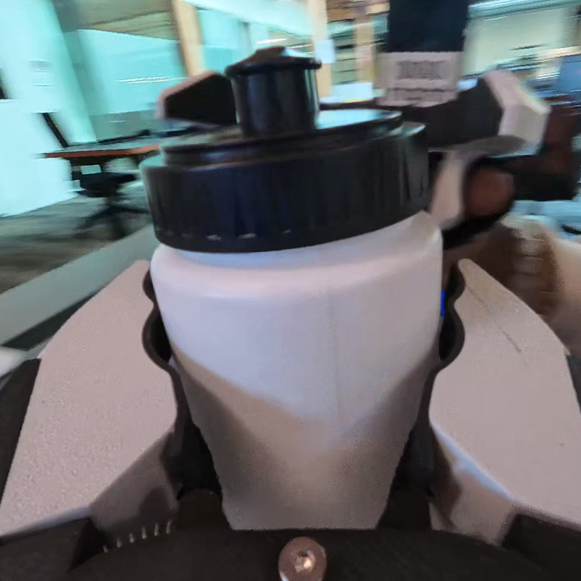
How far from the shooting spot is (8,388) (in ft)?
0.27

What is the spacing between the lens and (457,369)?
0.08m

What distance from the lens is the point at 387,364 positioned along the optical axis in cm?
8.4

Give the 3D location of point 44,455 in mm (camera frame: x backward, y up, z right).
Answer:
(-68, -27, -40)

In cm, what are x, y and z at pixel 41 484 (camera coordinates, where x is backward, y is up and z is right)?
(-6.4, -3.0, -3.8)

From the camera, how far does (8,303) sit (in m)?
0.57

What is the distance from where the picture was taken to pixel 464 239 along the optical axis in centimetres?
14.1

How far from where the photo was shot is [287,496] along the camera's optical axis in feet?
0.31

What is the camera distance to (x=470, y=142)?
0.10 meters

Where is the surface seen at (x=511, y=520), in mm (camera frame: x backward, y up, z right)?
(-58, -34, 33)

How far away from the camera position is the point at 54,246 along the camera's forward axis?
3.39 m

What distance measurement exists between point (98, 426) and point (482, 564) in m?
0.06

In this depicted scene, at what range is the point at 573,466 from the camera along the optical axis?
0.205ft
